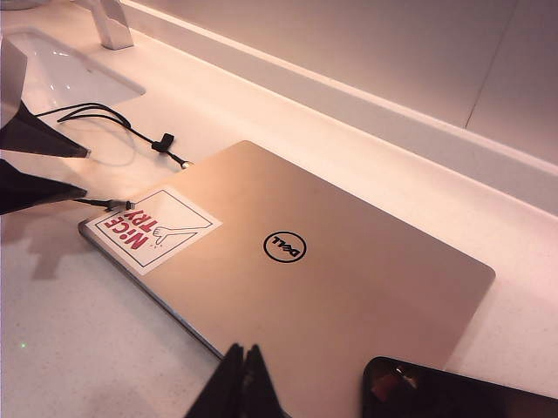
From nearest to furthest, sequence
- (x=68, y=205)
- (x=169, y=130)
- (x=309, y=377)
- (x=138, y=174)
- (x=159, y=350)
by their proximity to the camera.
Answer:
1. (x=309, y=377)
2. (x=159, y=350)
3. (x=68, y=205)
4. (x=138, y=174)
5. (x=169, y=130)

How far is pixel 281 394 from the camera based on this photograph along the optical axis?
267 mm

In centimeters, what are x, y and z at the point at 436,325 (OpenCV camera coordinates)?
(12.1, 9.4, 31.7)

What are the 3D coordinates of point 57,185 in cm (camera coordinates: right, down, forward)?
(-20.3, -2.0, 35.7)

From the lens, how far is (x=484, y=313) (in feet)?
1.162

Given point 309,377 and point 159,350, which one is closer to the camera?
point 309,377

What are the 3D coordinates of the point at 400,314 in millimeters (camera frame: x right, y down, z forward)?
(95, 87, 323)

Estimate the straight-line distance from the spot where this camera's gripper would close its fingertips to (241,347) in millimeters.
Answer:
207

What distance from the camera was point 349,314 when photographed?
1.044 ft

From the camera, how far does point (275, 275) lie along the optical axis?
0.344 meters

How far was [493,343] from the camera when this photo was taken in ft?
1.087

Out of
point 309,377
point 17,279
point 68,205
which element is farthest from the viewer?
point 68,205

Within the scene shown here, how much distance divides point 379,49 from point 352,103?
82 mm

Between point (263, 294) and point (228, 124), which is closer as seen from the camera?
point (263, 294)

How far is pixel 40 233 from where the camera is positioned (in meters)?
0.389

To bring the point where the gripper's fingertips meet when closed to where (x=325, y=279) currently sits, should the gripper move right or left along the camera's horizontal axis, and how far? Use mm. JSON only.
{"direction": "right", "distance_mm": 45}

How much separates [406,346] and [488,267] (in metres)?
0.129

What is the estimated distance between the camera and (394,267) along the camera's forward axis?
36.1 centimetres

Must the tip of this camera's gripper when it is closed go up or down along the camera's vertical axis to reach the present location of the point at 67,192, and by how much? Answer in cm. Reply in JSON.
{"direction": "up", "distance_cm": 5.2}

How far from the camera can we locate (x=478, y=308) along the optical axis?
35.8cm

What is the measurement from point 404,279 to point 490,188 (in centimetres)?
23.1

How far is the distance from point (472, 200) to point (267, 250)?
27.2cm

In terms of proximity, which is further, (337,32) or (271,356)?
(337,32)

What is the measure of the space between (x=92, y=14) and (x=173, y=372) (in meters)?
0.693

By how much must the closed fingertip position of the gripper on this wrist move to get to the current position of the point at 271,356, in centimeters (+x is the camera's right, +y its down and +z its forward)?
(0.0, 7.0, 19.1)

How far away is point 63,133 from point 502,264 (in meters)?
0.551

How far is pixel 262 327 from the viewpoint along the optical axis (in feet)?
0.996
